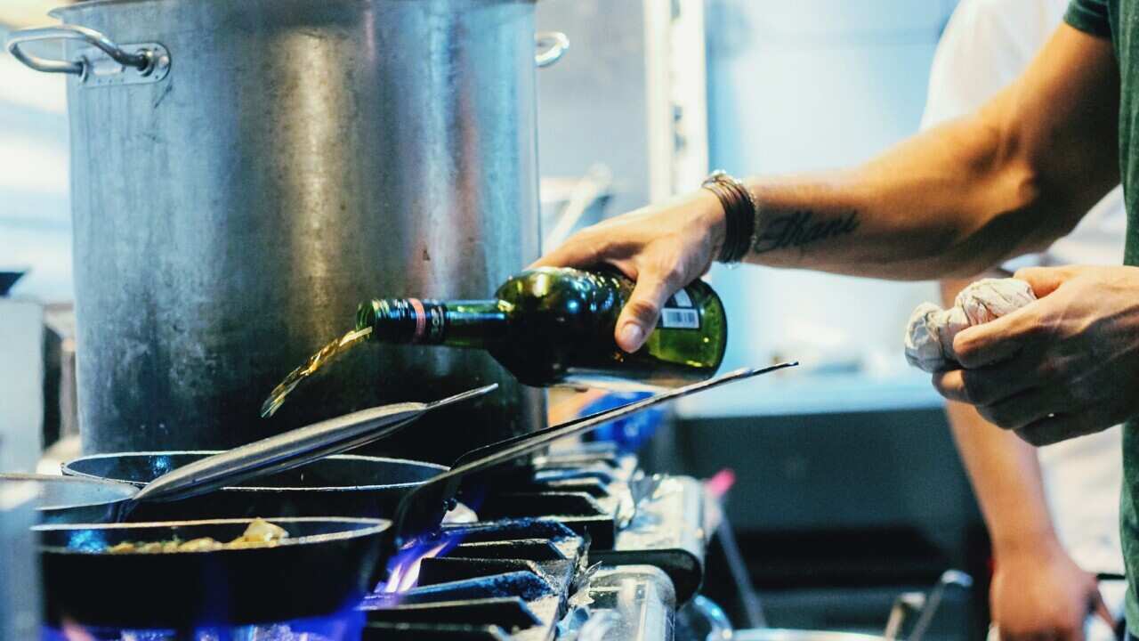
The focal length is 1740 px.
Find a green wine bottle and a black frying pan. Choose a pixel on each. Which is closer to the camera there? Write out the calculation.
Green wine bottle: at (565, 328), depth ≈ 133.5 cm
Black frying pan: at (268, 569), depth ≈ 95.3 cm
Depths: 95.3 < 133.5
Closer to the camera: black frying pan
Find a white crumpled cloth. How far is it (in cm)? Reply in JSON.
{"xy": [959, 317], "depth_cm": 125.2}
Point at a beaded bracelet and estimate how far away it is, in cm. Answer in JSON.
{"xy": [733, 215], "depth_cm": 151.7}
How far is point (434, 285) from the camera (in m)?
1.337
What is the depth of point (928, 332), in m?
1.265
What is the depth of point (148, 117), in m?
1.312
